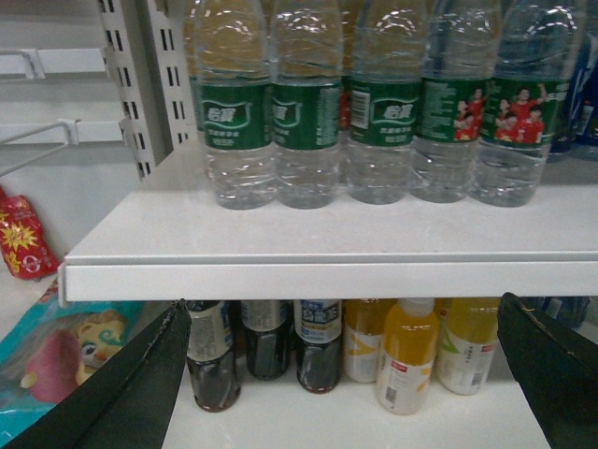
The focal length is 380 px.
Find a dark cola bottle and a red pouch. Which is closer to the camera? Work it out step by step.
Dark cola bottle: at (266, 318), depth ≈ 48.3 cm
Red pouch: at (30, 259), depth ≈ 66.2 cm
Depths: 48.3 < 66.2
Closer: dark cola bottle
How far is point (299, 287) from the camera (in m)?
0.292
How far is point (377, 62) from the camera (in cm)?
30.8
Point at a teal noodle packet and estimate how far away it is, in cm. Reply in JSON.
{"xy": [57, 345], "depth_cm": 47.1}
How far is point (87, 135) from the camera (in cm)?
56.1
